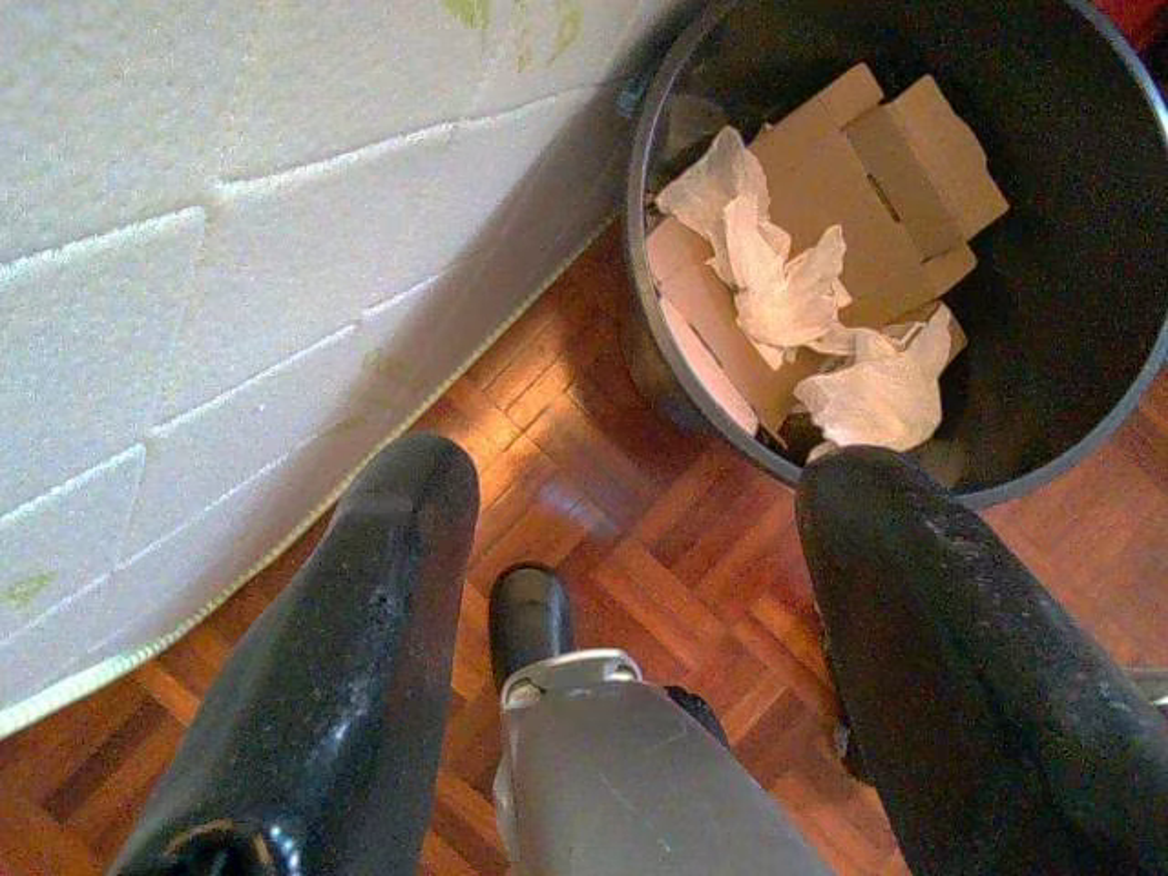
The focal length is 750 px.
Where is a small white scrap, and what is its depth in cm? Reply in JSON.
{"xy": [882, 400], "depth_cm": 45.4}
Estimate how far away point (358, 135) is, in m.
0.204
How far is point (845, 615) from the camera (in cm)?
8.8
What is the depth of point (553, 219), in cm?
45.5
